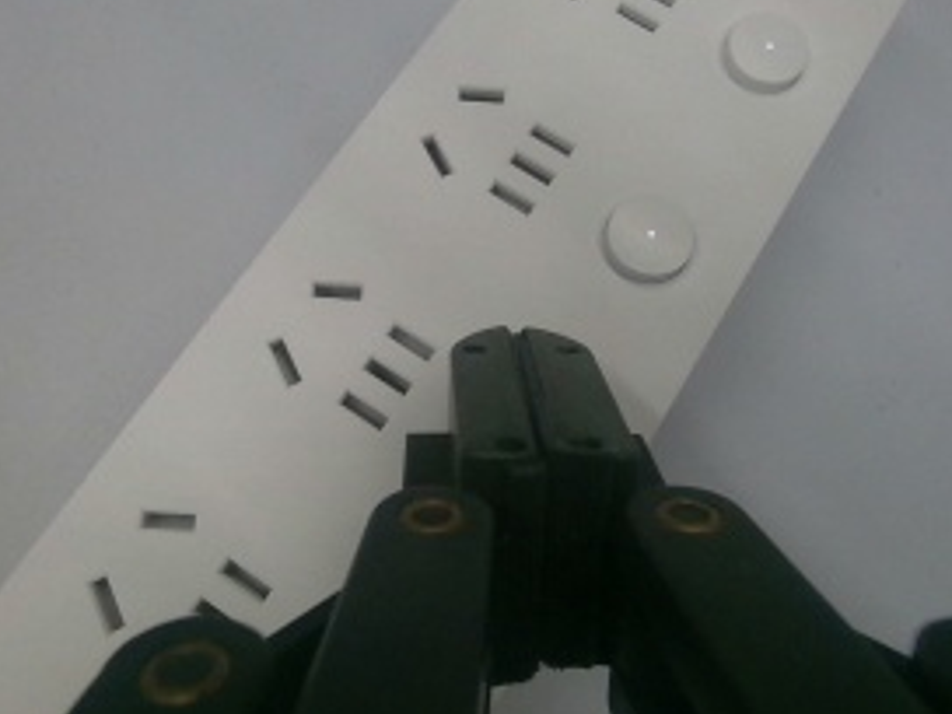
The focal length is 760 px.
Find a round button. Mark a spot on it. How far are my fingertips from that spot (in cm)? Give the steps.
Where the fingertips would meet: pixel (493, 387), depth ≈ 11.2 cm
Round button: pixel (764, 50), depth ≈ 13.2 cm
Forward = object depth - fingertip depth = 13.2 - 11.2 = 2.0 cm
Right of the fingertips ≈ 4.9 cm
Down from the fingertips ≈ -5.7 cm
Total distance = √(forward² + right² + down²) = √(2.0² + 4.9² + (-5.7)²) = 7.8 cm
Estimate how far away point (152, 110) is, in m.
0.16
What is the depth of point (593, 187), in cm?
12.6
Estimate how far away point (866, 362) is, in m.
0.15
